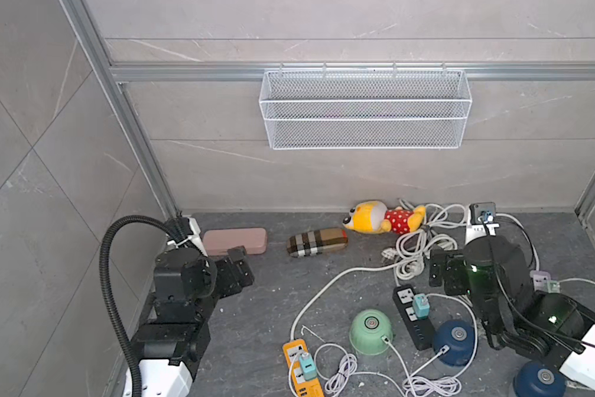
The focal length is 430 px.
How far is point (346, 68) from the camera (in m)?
0.92
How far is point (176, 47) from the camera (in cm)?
90.8
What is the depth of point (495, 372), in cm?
93.3
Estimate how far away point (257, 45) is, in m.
0.90
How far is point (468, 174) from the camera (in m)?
1.15
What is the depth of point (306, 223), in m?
1.20
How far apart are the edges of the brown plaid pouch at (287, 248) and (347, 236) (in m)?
0.16
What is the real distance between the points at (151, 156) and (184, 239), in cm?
58.5
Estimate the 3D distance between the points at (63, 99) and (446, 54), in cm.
75.7
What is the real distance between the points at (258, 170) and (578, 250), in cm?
88.1
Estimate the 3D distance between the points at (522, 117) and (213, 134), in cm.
76.0
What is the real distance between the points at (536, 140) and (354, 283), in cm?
58.3
